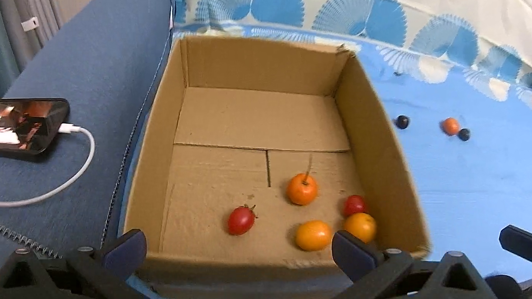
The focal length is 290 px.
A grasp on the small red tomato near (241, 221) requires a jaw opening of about 3.1 cm.
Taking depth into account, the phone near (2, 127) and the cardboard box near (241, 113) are 34.3 cm apart.
